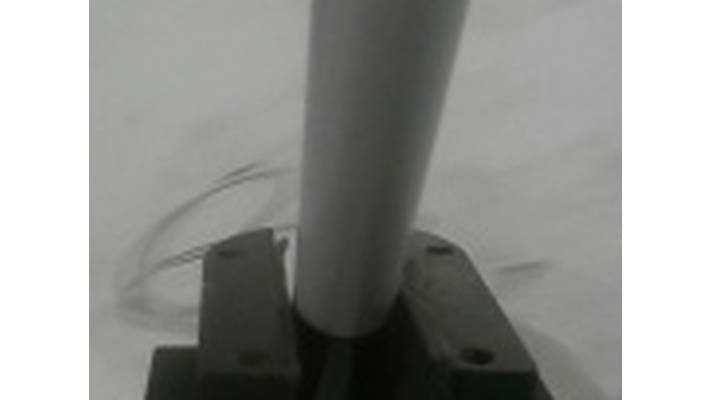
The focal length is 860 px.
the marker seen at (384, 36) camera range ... 2.5 inches
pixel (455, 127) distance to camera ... 5.3 inches
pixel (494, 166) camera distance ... 5.1 inches
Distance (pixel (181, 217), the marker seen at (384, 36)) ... 3.9 inches
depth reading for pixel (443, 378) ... 2.9 inches
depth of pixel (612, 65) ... 5.0 inches
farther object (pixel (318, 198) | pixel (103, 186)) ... Pixel (103, 186)
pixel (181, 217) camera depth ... 6.1 inches
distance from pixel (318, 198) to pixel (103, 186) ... 4.0 inches
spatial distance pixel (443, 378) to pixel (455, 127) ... 2.6 inches
